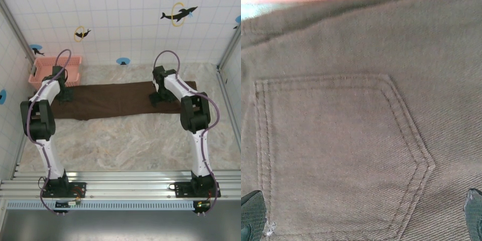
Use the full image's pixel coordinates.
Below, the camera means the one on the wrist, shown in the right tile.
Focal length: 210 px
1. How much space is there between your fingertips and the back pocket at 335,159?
2.7 in.
